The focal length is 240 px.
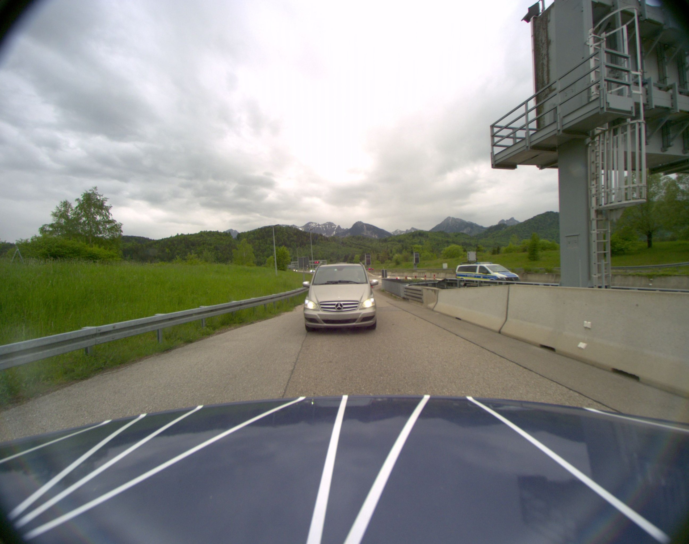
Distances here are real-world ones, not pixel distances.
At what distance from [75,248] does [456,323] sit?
22.7m

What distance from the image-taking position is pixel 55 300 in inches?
243

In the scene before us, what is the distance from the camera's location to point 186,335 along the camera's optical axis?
6.65 m

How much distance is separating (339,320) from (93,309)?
6763 mm

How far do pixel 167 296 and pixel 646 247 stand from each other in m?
58.9

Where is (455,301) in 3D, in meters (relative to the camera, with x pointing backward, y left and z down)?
(-7.86, -3.56, 0.86)

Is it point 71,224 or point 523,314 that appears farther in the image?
point 71,224

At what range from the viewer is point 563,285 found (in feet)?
22.2

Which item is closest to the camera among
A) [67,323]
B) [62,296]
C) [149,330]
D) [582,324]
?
[582,324]

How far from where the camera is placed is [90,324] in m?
6.09

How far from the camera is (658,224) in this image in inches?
1329

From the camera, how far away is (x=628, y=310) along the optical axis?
131 inches

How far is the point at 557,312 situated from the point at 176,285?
13092 mm

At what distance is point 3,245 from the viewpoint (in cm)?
1093

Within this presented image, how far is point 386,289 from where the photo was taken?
18782mm

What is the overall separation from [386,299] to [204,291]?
970cm

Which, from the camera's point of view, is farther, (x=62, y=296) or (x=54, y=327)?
(x=62, y=296)

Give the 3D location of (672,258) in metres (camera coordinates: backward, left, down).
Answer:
(-28.80, -38.88, -1.91)

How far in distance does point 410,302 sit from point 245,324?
7.83 metres

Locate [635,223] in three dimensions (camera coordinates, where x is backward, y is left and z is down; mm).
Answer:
(-35368, -42398, -7468)

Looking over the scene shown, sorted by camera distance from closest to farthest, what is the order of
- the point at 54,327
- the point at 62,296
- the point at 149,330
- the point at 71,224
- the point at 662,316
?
the point at 662,316 < the point at 149,330 < the point at 54,327 < the point at 62,296 < the point at 71,224

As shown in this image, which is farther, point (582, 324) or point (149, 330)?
point (149, 330)

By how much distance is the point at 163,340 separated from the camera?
18.7 ft
